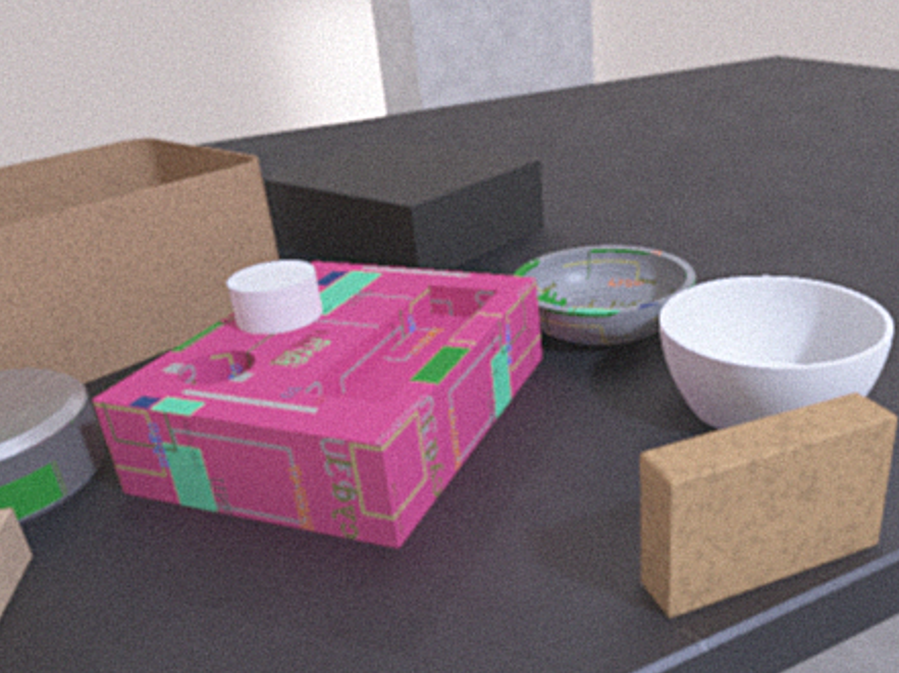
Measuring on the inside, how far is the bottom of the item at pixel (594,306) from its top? 23 mm.
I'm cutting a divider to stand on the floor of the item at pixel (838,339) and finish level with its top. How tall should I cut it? 37 mm.
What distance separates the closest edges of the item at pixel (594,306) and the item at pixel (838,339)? 20 mm.
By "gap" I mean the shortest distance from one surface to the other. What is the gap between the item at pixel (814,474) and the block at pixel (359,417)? 85 mm.
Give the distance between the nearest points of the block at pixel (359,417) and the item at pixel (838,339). 64 mm.
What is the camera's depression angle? 24°.
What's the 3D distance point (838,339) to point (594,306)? 137 mm.
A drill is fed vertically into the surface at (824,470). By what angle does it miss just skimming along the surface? 0°.
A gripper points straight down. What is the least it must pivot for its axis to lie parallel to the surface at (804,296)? 6°.
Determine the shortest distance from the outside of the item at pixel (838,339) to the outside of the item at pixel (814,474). 37 mm.
